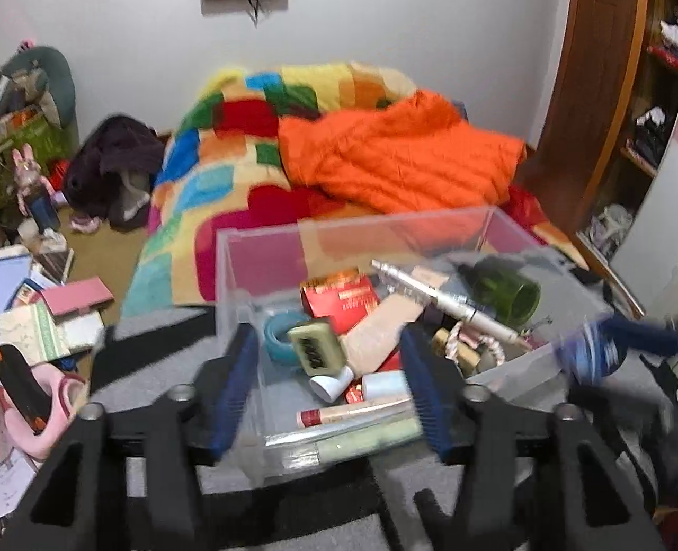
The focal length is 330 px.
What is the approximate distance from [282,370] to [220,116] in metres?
0.671

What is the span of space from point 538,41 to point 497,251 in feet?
7.553

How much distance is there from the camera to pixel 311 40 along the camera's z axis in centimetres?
130.5

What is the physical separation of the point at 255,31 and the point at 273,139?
3.376 feet

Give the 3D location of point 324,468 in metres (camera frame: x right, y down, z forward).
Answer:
(-0.008, 0.119, 0.175)

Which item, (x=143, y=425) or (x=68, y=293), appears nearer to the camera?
(x=143, y=425)

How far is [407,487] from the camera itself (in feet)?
0.545

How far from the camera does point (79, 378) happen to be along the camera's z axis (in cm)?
40.1

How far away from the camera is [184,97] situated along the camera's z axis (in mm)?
1330

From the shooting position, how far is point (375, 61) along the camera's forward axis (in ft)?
4.795

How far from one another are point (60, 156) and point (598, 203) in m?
2.684

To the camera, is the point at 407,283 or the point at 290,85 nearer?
the point at 407,283

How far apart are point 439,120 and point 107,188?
0.862m

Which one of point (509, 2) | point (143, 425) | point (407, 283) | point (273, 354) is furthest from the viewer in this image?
point (509, 2)

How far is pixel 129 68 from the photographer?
43.46 inches

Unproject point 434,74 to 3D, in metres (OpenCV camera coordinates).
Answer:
(0.568, -1.155, 1.581)

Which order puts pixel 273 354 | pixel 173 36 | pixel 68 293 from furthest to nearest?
pixel 173 36 > pixel 68 293 > pixel 273 354

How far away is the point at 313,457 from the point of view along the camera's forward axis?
0.521 ft

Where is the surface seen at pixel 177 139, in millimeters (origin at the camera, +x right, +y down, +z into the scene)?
(-387, -319, 662)

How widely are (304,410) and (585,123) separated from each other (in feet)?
7.746

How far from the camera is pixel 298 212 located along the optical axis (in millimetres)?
489

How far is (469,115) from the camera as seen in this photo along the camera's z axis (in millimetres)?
1833
